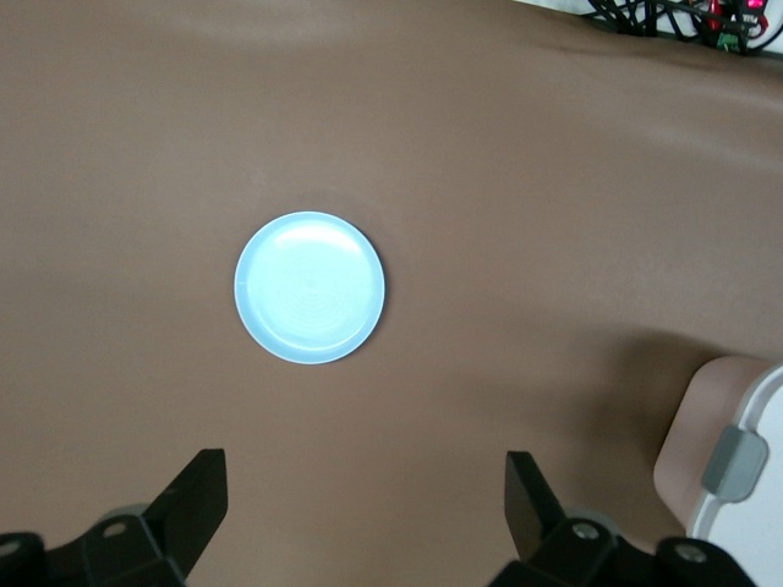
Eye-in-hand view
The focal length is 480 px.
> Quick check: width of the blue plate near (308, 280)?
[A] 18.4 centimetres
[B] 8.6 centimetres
[A]
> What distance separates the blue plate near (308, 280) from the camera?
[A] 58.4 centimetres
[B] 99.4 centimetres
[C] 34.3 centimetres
[A]
